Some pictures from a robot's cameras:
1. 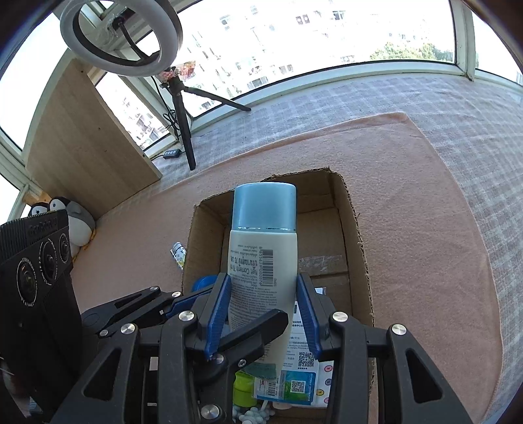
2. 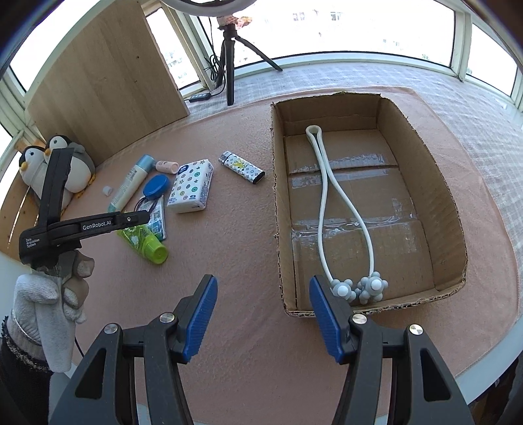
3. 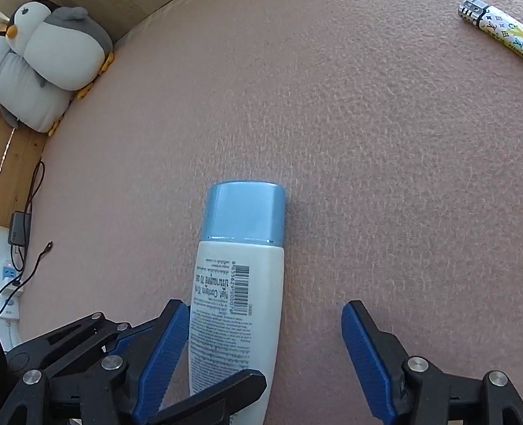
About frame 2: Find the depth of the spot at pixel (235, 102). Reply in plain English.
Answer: Estimated at 0.388m.
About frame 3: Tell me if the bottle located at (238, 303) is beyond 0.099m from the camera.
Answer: Yes
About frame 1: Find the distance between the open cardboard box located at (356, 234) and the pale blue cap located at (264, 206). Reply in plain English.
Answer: Around 0.082m, point to point.
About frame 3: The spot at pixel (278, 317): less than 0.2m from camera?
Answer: Yes
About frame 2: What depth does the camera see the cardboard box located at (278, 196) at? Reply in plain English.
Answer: Roughly 0.181m.
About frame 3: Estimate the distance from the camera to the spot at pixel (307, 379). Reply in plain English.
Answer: I'd say 0.123m.
